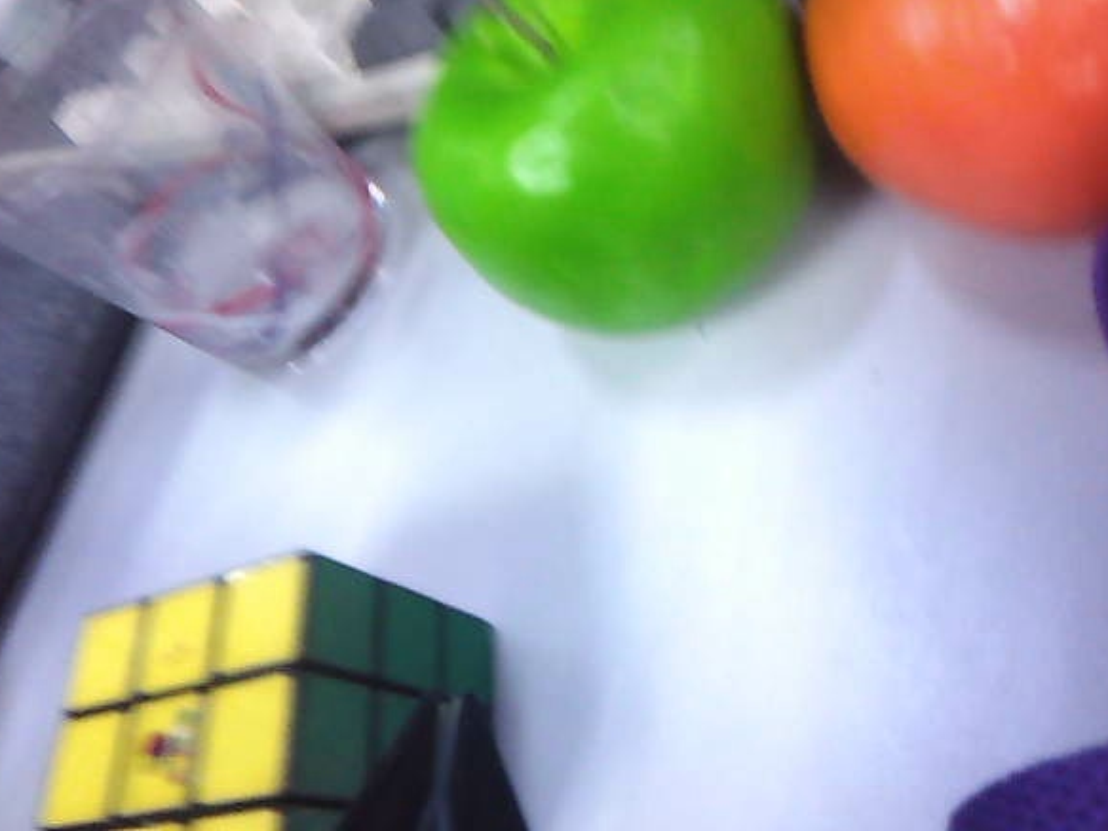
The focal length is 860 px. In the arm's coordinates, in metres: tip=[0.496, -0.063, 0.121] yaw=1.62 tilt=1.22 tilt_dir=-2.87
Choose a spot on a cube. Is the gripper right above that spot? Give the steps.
Cube: pixel (242, 696)
Where the gripper would land: (706, 813)
Error right in the image: about -0.054 m
Error up in the image: about 0.011 m
Image right, in the arm's axes = (cos(yaw), sin(yaw)) = (cos(1.62), sin(1.62)) = (-0.049, 0.999)
Image up, in the arm's axes = (-sin(yaw), cos(yaw)) = (-0.999, -0.049)
Move = error right * image right + error up * image up = -0.054 * (-0.049, 0.999) + 0.011 * (-0.999, -0.049) = (-0.008, -0.054) m
New position = tip + move = (0.496, -0.063) + (-0.008, -0.054) = (0.488, -0.117) m
Length of the move = sqrt((-0.008)^2 + (-0.054)^2) = 0.055 m
Lined up (within 0.02 m)? 0.055 >= 0.02, so no
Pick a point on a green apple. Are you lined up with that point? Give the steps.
Green apple: pixel (614, 141)
Where the gripper would land: (706, 813)
Error right in the image: about 0.019 m (measured parallel to the ground, though from here the point appears left of the landing spot)
Error up in the image: about 0.092 m
Image right, in the arm's axes = (cos(yaw), sin(yaw)) = (cos(1.62), sin(1.62)) = (-0.049, 0.999)
Image up, in the arm's axes = (-sin(yaw), cos(yaw)) = (-0.999, -0.049)
Move = error right * image right + error up * image up = 0.019 * (-0.049, 0.999) + 0.092 * (-0.999, -0.049) = (-0.093, 0.014) m
New position = tip + move = (0.496, -0.063) + (-0.093, 0.014) = (0.403, -0.049) m
Length of the move = sqrt((-0.093)^2 + 0.014^2) = 0.094 m
Lined up (within 0.02 m)? 0.094 >= 0.02, so no
